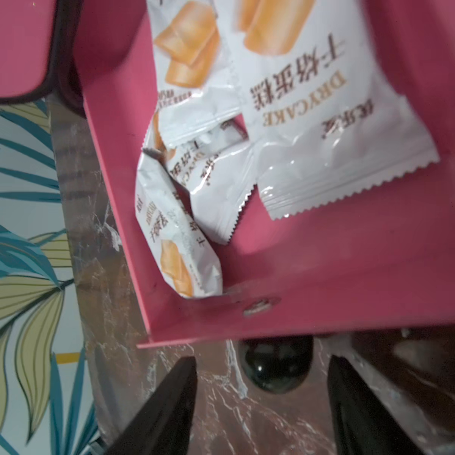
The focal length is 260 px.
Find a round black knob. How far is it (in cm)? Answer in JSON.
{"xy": [275, 366], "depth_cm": 8.8}
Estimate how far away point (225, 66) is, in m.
0.099
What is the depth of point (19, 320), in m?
0.428
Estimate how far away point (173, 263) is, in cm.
13.2
